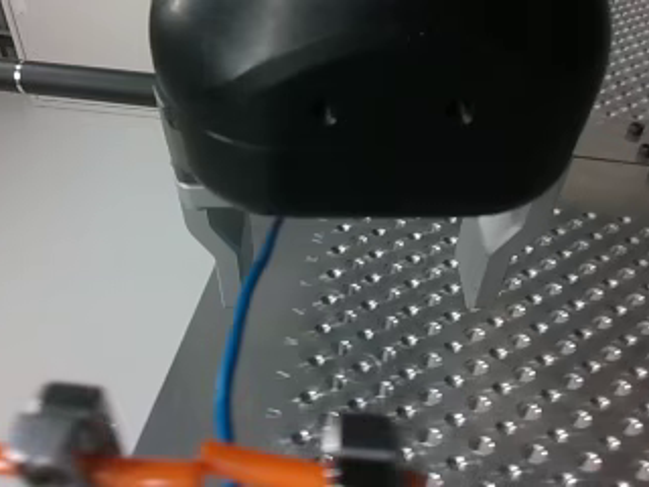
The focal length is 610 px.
### Of the surface at (445, 331) and the surface at (82, 126), is the latter farther from the camera?
a) No
b) Yes
b

### What distance separates the surface at (499, 348) from the camera?
a) 55.2 centimetres
b) 28.2 centimetres
b

### From where the camera sits, does the surface at (9, 33) lie nearer than the surface at (585, 276)?
a) Yes
b) No
b

### Which of the surface at (112, 55) or the surface at (459, 343) is the shorter distance from the camera?
a) the surface at (459, 343)
b) the surface at (112, 55)
a

### If I drew a straight line from the surface at (459, 343) to the surface at (82, 126), how long would it be?
a) 116.3 centimetres
b) 77.0 centimetres
c) 265.8 centimetres
d) 175.9 centimetres
d

